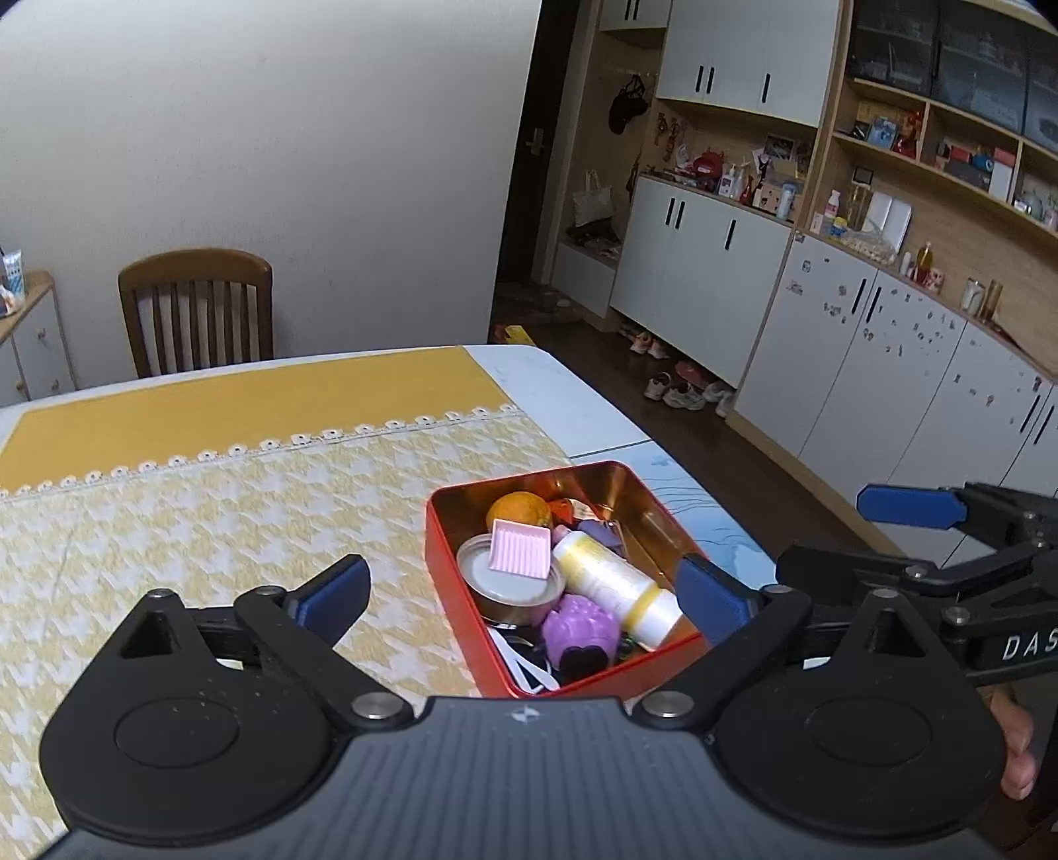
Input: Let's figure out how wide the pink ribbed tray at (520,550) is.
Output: 43 millimeters
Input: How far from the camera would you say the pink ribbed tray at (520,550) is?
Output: 348 millimeters
